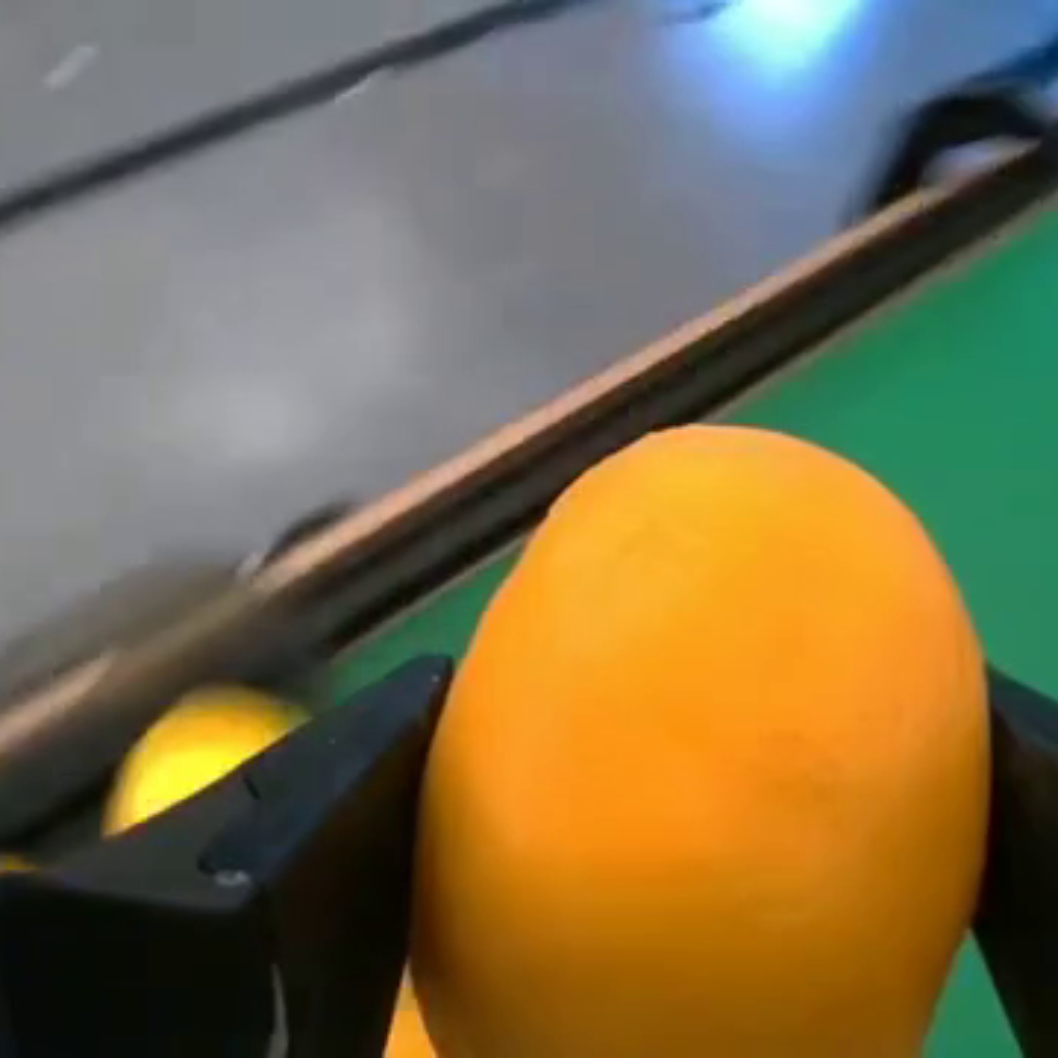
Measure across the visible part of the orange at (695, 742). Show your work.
Physical span ≈ 5.0 cm
Opposite edges: (436, 742), (988, 742)
Span in the image = 988 - 436 = 552 px
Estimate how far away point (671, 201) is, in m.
1.576
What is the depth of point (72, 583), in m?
1.144
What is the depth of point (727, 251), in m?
1.532
